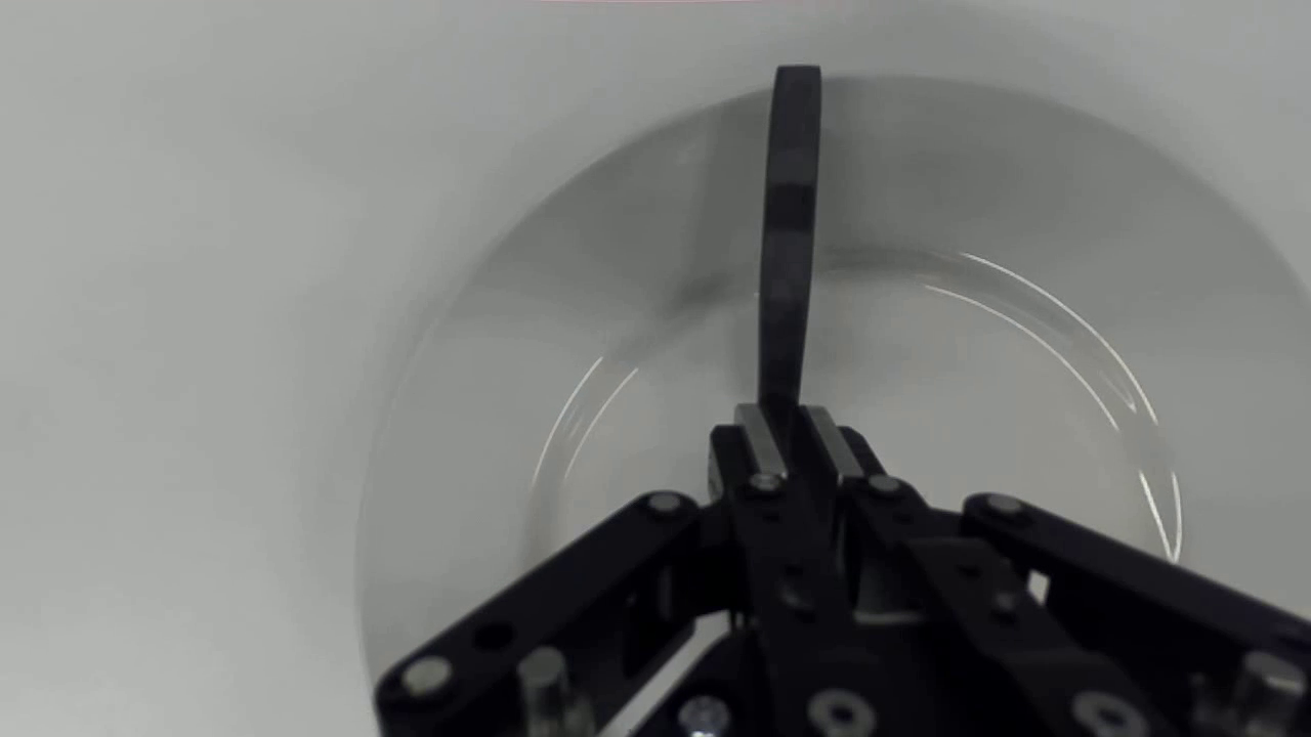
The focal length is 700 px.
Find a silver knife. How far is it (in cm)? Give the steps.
Pixel: (790, 235)
Opposite edges: (761, 244), (813, 247)
Apparent span = sqrt((813 - 761)^2 + (247 - 244)^2) = 52 px
Physical span ≈ 1.2 cm
Depth = focal length * physical span / apparent span = 700 * 1.2 / 52 = 16.2 cm
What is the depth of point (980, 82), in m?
0.189
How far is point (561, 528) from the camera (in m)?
0.189
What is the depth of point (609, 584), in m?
0.098
